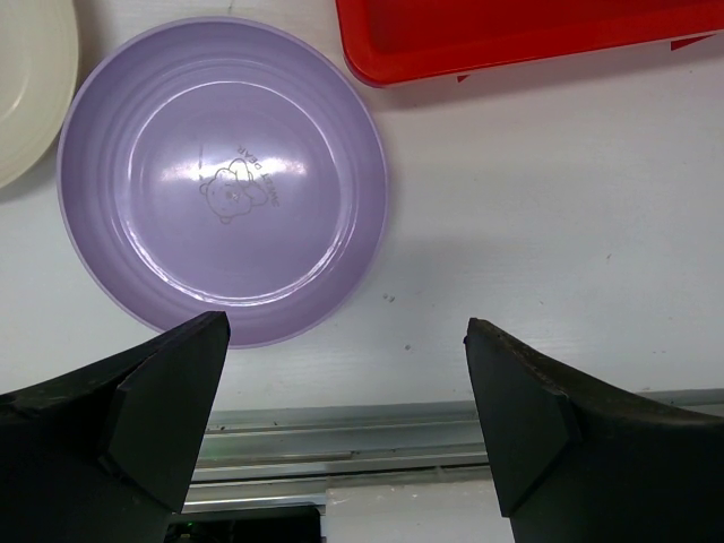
Question: Is the pixel column number of the cream plate at (39,28) lower than that of the image's centre column?
Answer: yes

Question: In normalised coordinates running from -1 at the right edge to +1 at the left edge, is the purple plate at (222,172)'s horizontal coordinate negative or positive?
Answer: positive

Question: Pushed sideways the short way to the frame's border, which border does the purple plate at (222,172) hit, right or left?
Answer: left

